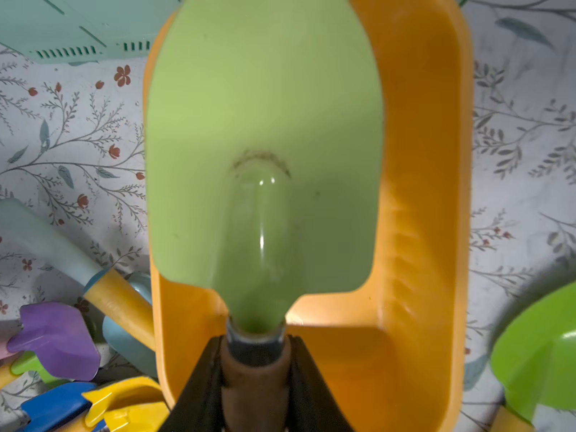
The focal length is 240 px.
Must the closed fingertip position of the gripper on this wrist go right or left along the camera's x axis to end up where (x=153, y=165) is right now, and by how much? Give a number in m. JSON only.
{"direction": "left", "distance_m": 0.027}

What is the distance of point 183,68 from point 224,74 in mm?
11

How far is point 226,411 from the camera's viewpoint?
72 millimetres

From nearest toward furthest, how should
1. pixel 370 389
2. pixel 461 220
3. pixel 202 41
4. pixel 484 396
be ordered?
pixel 202 41
pixel 461 220
pixel 370 389
pixel 484 396

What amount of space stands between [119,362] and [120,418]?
41 millimetres

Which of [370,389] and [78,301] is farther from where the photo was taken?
[78,301]

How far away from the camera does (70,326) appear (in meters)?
0.187

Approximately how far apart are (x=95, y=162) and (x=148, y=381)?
0.597ft

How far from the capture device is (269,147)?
0.067 metres

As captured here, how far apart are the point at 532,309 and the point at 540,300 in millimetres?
17

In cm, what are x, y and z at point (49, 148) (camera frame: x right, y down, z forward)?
(-22.4, -5.9, 19.9)

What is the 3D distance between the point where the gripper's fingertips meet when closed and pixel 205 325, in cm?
10.5

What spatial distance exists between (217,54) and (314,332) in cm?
18.8

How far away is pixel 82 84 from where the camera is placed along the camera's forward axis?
0.194 m

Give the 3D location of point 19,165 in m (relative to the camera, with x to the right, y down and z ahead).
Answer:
(-0.259, -0.046, 0.201)

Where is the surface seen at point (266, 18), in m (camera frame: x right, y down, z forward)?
(-0.006, -0.049, 0.063)

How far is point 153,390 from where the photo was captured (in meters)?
0.189

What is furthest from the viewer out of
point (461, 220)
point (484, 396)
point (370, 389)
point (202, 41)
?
point (484, 396)

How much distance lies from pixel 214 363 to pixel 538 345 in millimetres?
234

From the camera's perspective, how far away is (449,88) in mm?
130

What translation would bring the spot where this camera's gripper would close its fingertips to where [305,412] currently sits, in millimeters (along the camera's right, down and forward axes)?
(16, -2, -31)

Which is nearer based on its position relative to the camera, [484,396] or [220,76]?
[220,76]

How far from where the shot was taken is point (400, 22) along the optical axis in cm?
13.9

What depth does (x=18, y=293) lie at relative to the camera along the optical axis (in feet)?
0.695

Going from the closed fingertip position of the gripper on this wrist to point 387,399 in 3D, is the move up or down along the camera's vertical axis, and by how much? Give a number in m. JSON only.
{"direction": "down", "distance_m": 0.059}

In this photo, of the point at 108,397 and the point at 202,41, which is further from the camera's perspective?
the point at 108,397

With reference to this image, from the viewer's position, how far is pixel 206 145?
0.065 meters
